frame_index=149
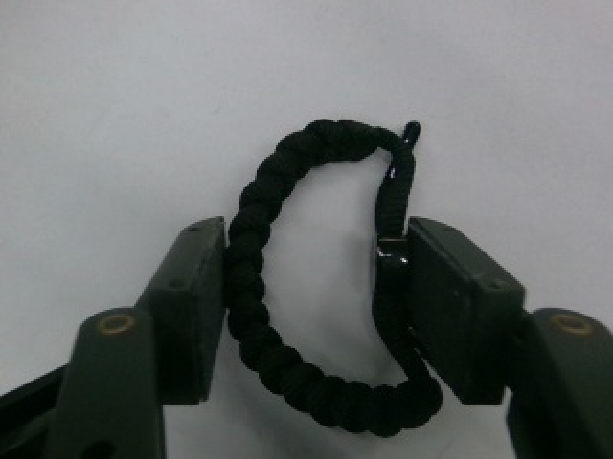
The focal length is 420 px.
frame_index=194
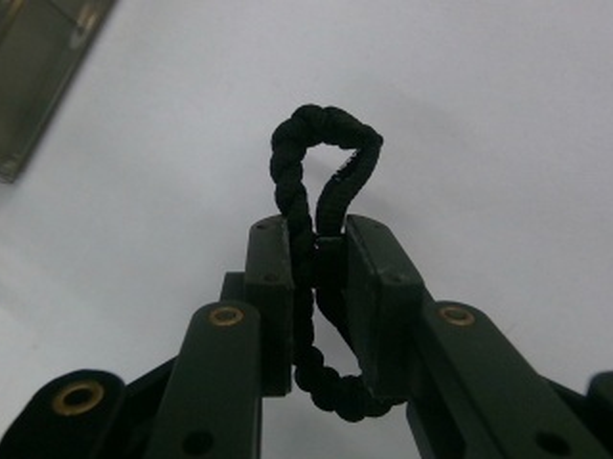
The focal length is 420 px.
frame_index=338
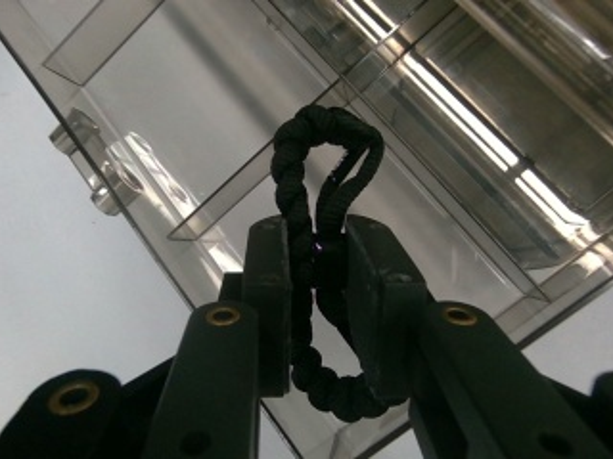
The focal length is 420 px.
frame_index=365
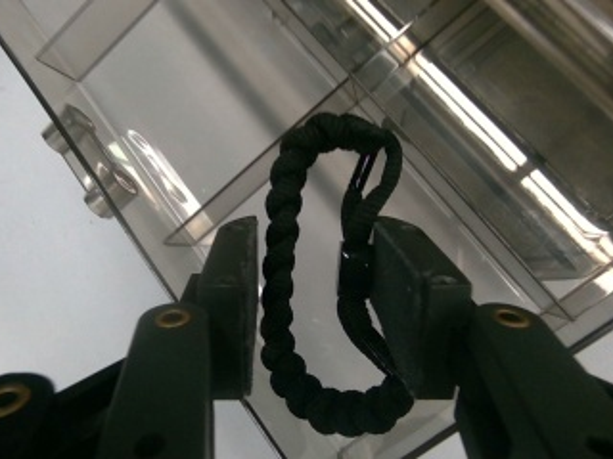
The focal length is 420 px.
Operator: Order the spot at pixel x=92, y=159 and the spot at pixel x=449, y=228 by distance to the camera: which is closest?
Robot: the spot at pixel x=92, y=159
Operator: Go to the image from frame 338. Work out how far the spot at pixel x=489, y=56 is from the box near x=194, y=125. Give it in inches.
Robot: about 5.5in
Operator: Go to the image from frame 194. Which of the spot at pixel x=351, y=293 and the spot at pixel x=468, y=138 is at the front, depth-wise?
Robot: the spot at pixel x=351, y=293
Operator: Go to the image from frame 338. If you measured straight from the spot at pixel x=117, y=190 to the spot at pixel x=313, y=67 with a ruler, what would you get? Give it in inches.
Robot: about 4.9in
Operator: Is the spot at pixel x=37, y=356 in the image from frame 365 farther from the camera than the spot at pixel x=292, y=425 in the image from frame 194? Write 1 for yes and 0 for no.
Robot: 1
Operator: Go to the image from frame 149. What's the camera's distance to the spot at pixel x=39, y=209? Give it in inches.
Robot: about 4.3in
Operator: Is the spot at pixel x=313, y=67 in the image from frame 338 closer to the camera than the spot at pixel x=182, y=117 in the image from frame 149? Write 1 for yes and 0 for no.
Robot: 0
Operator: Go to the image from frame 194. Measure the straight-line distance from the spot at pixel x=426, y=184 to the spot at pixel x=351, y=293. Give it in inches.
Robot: about 2.7in
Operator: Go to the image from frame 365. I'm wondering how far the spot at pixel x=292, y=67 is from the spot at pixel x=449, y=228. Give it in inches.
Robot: about 4.0in
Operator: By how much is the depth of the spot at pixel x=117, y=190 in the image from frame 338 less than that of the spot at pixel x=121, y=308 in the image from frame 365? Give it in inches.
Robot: 3.2in
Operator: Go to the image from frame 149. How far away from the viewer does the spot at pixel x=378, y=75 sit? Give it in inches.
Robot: about 4.7in
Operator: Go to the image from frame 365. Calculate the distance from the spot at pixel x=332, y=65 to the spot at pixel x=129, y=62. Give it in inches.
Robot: about 4.1in
